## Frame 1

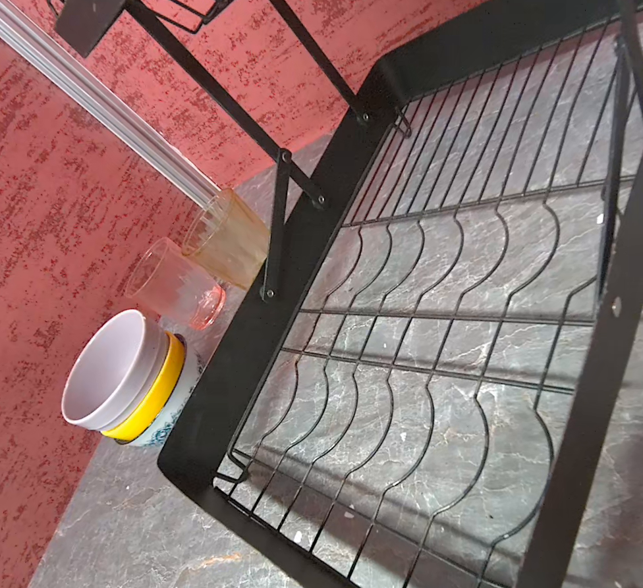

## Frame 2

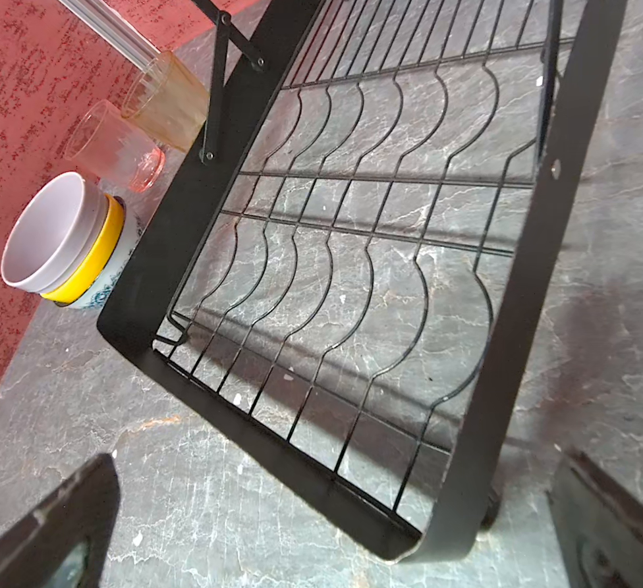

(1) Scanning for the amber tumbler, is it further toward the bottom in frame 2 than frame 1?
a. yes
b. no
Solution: b. no
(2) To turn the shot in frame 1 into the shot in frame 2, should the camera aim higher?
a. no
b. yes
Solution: a. no
